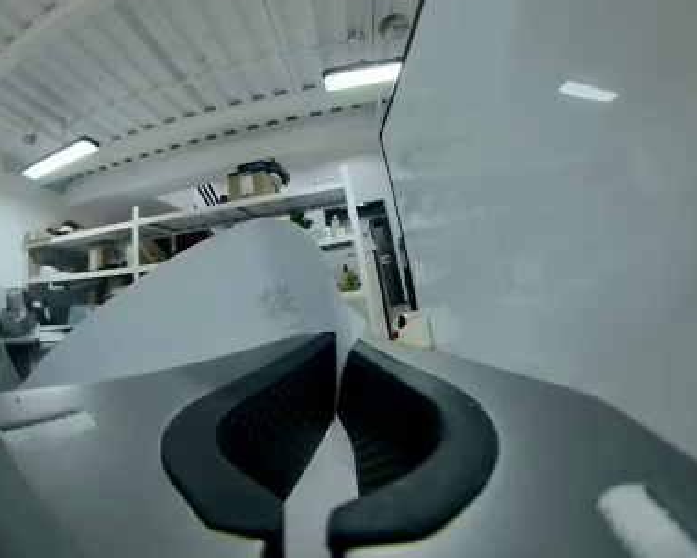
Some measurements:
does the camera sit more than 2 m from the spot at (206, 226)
yep
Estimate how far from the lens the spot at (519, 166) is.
approx. 0.35 m
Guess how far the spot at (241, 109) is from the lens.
approx. 2.22 m
